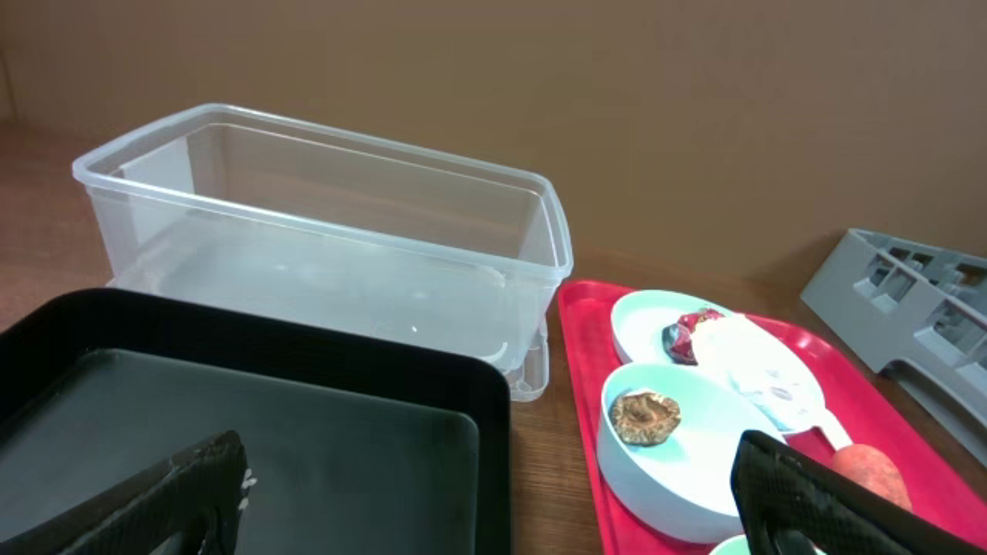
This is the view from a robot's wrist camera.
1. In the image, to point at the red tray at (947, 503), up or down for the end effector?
down
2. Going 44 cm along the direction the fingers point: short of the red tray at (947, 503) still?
No
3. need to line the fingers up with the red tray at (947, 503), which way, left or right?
right
